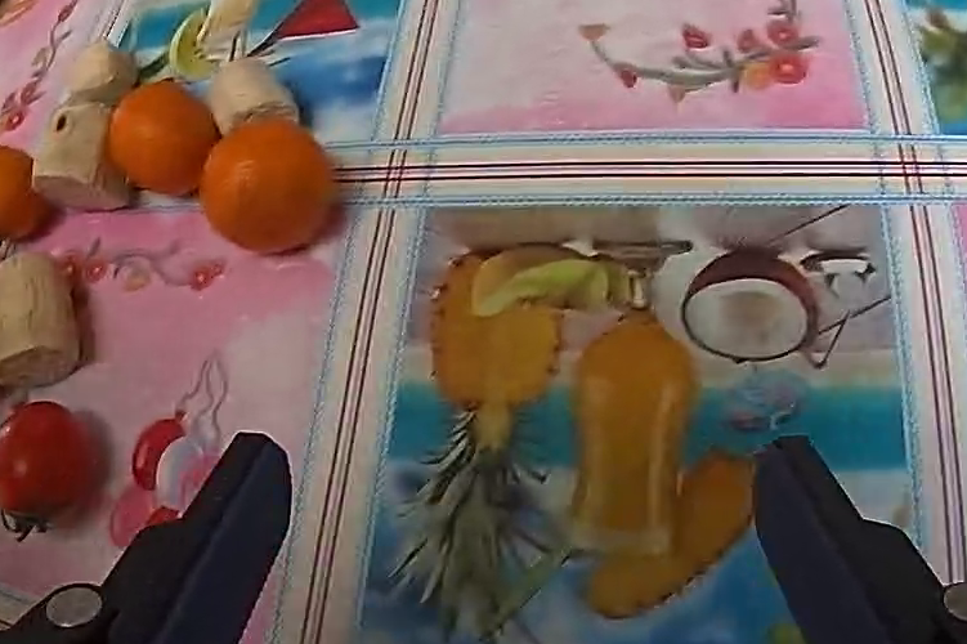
> To approach the red tomato seen at 37,457 from the side facing the orange seen at 267,191, do I come in from the right or left, in the camera view?
(1) right
(2) left
(1) right
> Hooking the red tomato seen at 37,457 and towing it leftward across the picture would take it which way, toward the centre or away from the centre?
(1) toward the centre
(2) away from the centre
(2) away from the centre
> If a horizontal line sweeps up the photo from its bottom edge, which would it touch first, the red tomato seen at 37,457 or the orange seen at 267,191?
(1) the orange
(2) the red tomato
(2) the red tomato
> If this image were projected onto a see-through screen, is the orange seen at 267,191 on the left or right for viewers on the projector's side?
(1) right
(2) left
(2) left
